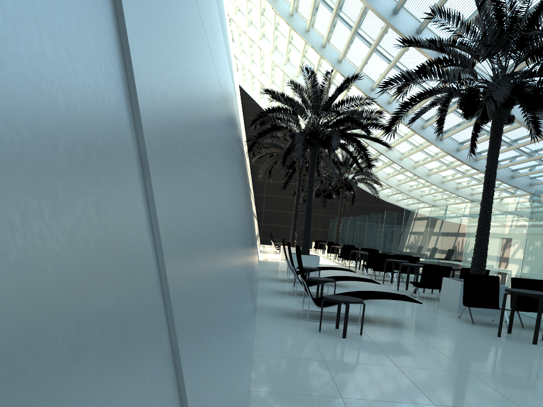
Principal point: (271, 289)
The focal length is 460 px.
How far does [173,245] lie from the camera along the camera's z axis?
4.83 feet

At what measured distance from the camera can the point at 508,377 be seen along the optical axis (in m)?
5.14

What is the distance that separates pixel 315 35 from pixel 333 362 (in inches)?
766

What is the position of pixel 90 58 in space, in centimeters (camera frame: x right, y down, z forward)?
(-38, -48, 96)

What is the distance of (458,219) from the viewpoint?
553 inches

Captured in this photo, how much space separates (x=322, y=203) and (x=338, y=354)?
32.3 m

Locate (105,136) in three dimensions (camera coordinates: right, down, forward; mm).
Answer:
(-357, -330, 996)

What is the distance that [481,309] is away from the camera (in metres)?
9.69

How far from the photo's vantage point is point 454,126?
19950mm

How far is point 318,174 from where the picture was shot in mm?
22569

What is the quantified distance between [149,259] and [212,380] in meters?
0.83

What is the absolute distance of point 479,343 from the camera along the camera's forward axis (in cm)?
679

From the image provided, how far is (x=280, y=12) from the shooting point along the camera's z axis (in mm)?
20192

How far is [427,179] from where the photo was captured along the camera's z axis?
27.3 meters

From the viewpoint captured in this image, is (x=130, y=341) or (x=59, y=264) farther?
(x=130, y=341)

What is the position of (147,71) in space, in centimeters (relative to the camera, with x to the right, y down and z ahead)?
(-39, -68, 144)

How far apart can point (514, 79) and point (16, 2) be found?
31.0 ft

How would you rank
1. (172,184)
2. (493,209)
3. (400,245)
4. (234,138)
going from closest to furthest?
(172,184)
(234,138)
(493,209)
(400,245)

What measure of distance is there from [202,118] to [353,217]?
1060 inches

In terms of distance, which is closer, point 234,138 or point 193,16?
point 193,16

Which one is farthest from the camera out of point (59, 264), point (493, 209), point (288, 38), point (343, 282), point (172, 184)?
point (288, 38)

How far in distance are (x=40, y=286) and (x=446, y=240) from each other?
15.5 meters

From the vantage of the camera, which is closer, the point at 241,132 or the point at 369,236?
the point at 241,132
